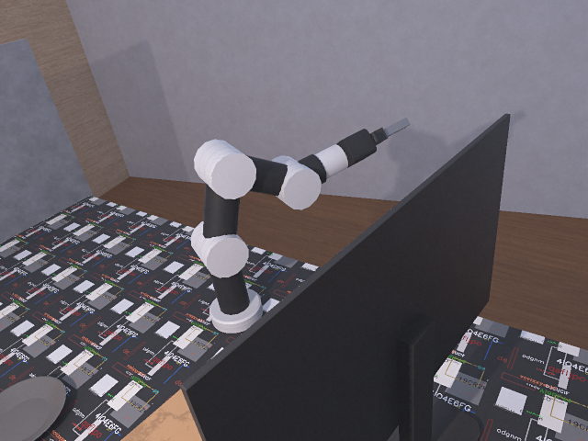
Query: In this picture, how far from the camera is the spot at pixel (109, 334)? Reply in plain English.
Result: Somewhere near 106.4 cm.
Query: Which lies at the greater depth: the spot at pixel (53, 398) or the spot at pixel (435, 435)? Reply in plain English.
Result: The spot at pixel (53, 398) is farther.
Query: Are the camera and the spot at pixel (361, 13) separated by more than 400 cm?
Result: No.
